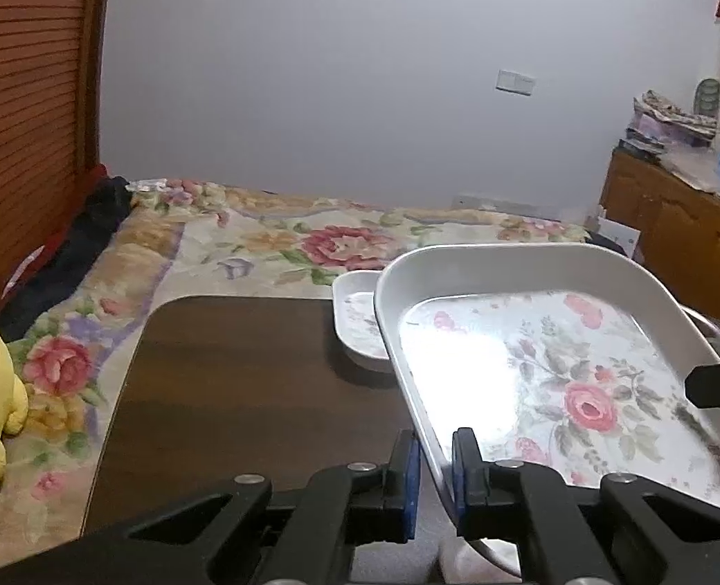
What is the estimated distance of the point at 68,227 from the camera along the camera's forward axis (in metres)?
1.04

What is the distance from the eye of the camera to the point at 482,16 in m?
1.95

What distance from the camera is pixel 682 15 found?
1911 millimetres

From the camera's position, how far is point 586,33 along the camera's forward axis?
198.4 cm

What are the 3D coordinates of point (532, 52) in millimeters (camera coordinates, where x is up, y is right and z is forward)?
(1084, 729, 2027)

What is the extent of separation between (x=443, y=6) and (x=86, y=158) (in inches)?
60.68

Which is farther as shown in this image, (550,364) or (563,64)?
(563,64)

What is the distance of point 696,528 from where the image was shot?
0.07 meters

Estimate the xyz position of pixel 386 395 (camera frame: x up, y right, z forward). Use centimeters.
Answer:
(-7.8, 1.9, 38.5)

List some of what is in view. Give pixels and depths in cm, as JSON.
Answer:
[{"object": "large floral plate", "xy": [547, 376], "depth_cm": 19.5}]

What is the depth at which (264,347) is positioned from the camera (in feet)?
1.39

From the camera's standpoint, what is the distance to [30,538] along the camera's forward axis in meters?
0.46

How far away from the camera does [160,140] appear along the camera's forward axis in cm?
208.3

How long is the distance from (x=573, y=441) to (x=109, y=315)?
2.775 ft

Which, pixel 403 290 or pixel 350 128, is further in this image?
pixel 350 128

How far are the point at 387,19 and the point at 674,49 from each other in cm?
142.8

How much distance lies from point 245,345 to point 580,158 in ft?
7.48

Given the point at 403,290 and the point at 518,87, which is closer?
the point at 403,290
